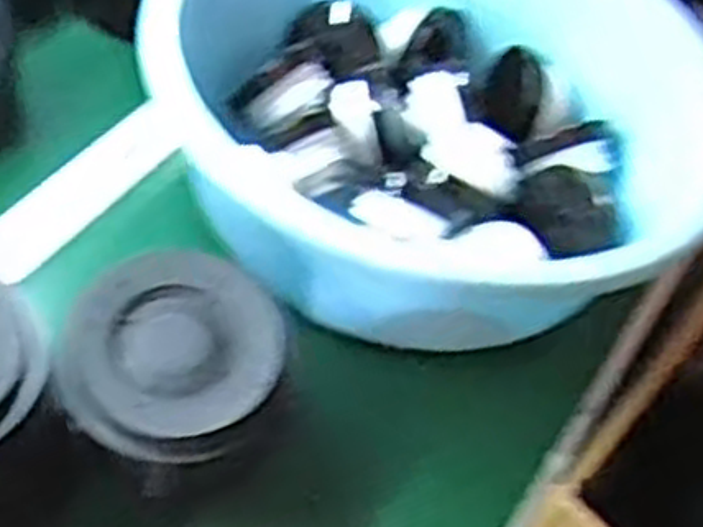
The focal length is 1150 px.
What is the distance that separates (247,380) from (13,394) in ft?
0.398

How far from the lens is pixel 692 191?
767mm

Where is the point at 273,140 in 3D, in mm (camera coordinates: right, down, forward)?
(-53, -84, 781)

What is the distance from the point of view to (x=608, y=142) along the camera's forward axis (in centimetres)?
84.6

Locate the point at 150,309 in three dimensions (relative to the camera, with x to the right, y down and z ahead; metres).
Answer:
(-0.109, 0.025, 0.620)

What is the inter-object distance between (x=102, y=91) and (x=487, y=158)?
0.285 m

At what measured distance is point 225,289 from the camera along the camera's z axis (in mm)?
629

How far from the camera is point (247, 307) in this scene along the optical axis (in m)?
0.627

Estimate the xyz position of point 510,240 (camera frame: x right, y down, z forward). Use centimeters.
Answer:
(10.0, -1.6, 76.5)

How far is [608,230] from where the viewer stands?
809 mm

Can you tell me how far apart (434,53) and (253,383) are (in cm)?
39.3

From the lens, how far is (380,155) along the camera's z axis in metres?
0.801

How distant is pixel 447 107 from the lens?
83.1cm

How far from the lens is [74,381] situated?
1.956 feet

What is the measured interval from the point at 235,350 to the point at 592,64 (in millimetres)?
404

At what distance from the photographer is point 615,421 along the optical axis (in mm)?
762

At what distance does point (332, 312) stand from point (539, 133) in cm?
23.2

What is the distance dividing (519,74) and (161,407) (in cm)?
40.0
